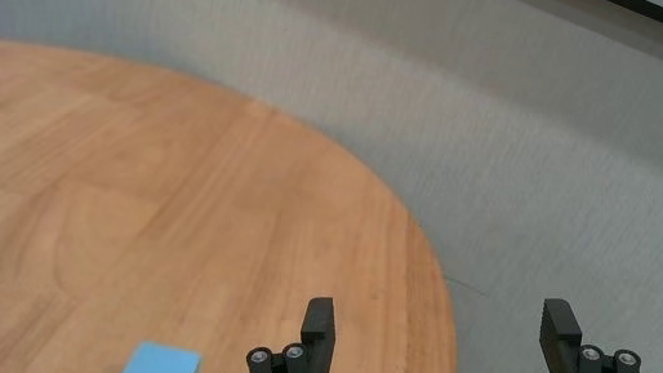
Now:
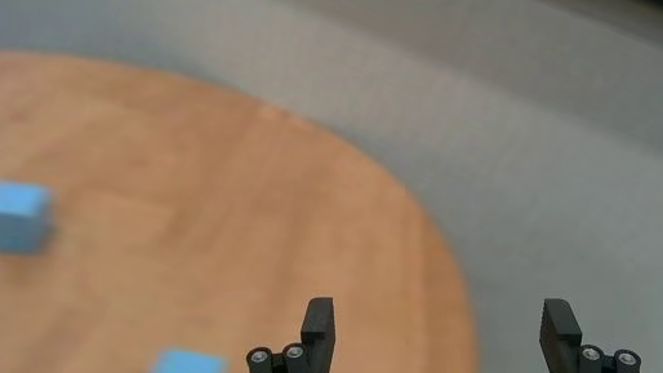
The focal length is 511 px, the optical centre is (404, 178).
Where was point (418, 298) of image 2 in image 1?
[400, 299]
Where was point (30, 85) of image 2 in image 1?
[14, 75]
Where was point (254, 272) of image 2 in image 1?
[235, 269]
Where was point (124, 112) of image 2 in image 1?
[110, 105]
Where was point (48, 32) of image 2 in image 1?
[35, 22]
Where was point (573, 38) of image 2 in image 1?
[562, 43]
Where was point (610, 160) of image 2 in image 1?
[596, 166]
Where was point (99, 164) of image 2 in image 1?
[82, 156]
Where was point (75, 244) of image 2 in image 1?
[53, 236]
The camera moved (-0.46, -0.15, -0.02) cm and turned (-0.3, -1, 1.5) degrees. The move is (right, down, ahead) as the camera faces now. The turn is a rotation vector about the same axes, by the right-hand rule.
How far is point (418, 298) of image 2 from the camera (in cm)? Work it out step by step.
Same point in image 1: (400, 299)
Lens distortion: small
With the camera's turn undone = (400, 299) rotated by (0.3, 1, -1.5) degrees = (412, 296)
Parallax in x = 412 - 418 = -6 px, too small to triangulate
Depth: about 38.2 cm
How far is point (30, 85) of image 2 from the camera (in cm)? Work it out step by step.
Same point in image 1: (14, 75)
Lens distortion: small
With the camera's turn undone = (14, 75) rotated by (0.3, 1, -1.5) degrees = (25, 84)
Parallax in x = 25 - 30 = -5 px, too small to triangulate
Depth: about 47.9 cm
